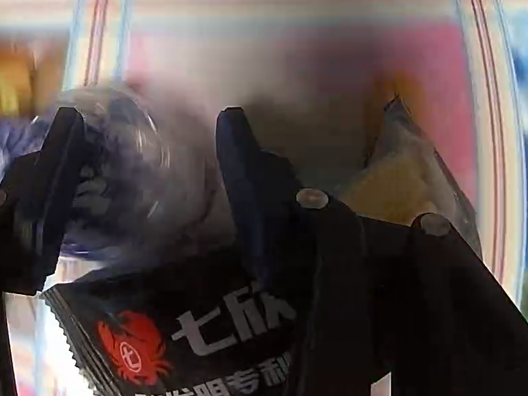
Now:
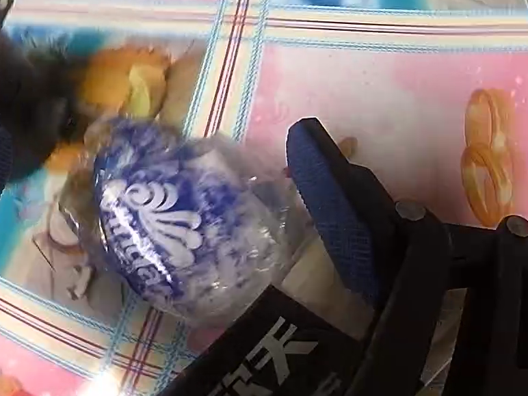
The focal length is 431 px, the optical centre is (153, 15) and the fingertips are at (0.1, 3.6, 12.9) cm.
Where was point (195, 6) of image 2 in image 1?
out of view
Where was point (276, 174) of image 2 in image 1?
[154, 186]
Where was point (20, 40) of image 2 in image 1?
out of view
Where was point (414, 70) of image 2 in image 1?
[305, 53]
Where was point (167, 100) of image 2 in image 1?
[35, 109]
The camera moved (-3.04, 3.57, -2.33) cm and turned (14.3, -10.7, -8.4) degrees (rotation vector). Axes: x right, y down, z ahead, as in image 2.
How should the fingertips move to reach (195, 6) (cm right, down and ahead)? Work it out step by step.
Match in image 1: out of view, so can't triangulate
Depth by eye ≈ 21.1 cm
Right of the camera = (x - centre x) · depth / focal length = (195 - 153) · 21.1 / 431 = 2.1 cm
Down from the camera = (y - centre y) · depth / focal length = (6 - 15) · 21.1 / 431 = -0.4 cm
From the fingertips = (right, down, depth) - fingertips = (2.1, -0.4, 21.1) - (0.1, 3.6, 12.9) = (2.0, -4.0, 8.2) cm
Would closing now pinch that exact spot? no
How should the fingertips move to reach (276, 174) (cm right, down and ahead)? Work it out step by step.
Match in image 1: (154, 186)
Lens distortion: significant, but it mostly cancels in the depth
With the camera's turn undone = (154, 186) rotated by (-14.3, 10.7, 8.4) degrees = (204, 335)
Parallax in y = 335 - 174 = 161 px
Pixels from centre = 335 - 15 = 320 px
Depth = (focal length · move down - pixels from centre · move ahead) / parallax = (431 · 3.57 - 320 · (-2.33)) / 161 = (1538.67 - (-745.6)) / 161 = 2284.27 / 161 = 14.2 cm
Right of the camera ≈ 4.4 cm
Down from the camera ≈ 5.7 cm
From the fingertips = (right, down, depth) - fingertips = (4.4, 5.7, 14.2) - (0.1, 3.6, 12.9) = (4.3, 2.1, 1.3) cm
Would closing now pinch that exact spot? no
